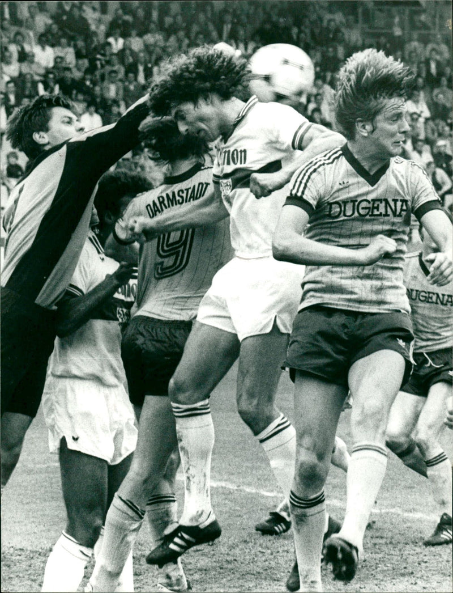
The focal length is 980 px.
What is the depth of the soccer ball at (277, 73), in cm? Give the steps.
Edge pixels: (249, 68), (314, 68)
Actual size ≈ 30.2 cm
Size in pixels = 314 - 249 = 65 px
Distance = focal length × actual size / size in pixels = 980 × 30.2 / 65 = 455.3 cm
